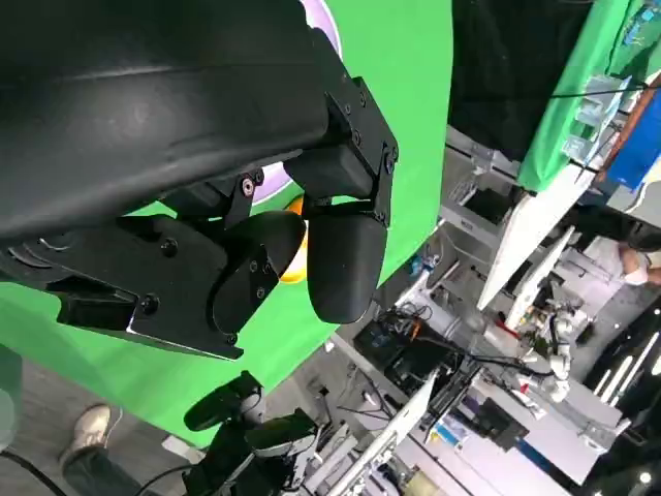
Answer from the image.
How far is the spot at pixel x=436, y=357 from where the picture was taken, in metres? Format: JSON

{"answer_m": 3.033}

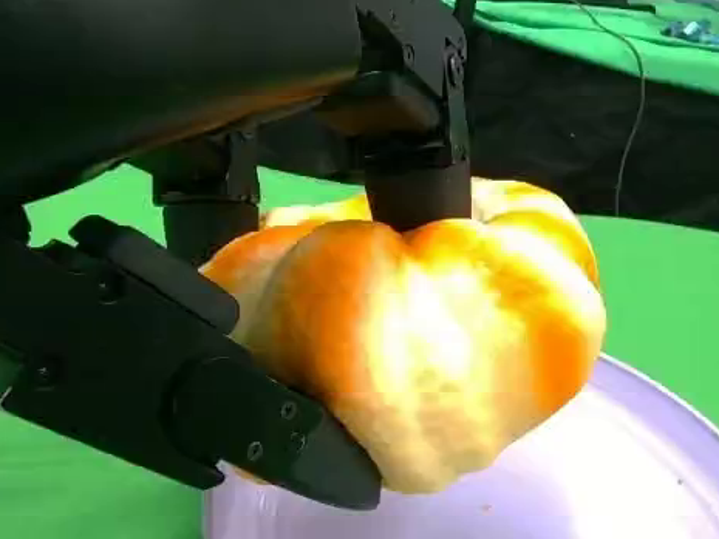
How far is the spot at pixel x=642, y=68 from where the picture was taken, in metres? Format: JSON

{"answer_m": 0.698}

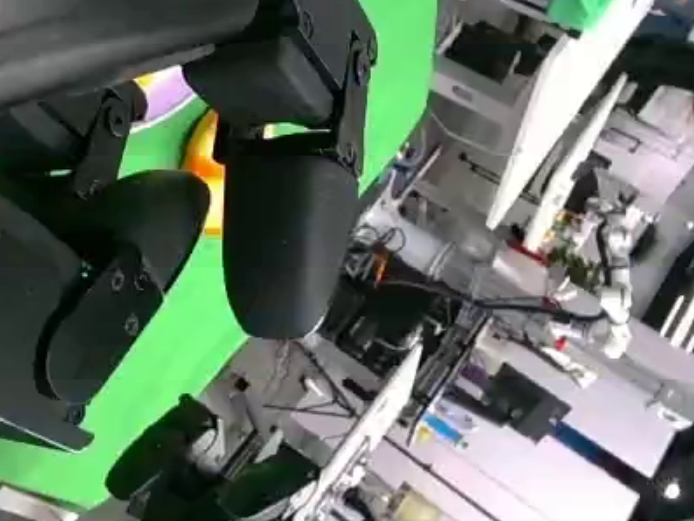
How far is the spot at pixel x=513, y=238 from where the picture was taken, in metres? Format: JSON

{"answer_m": 3.086}

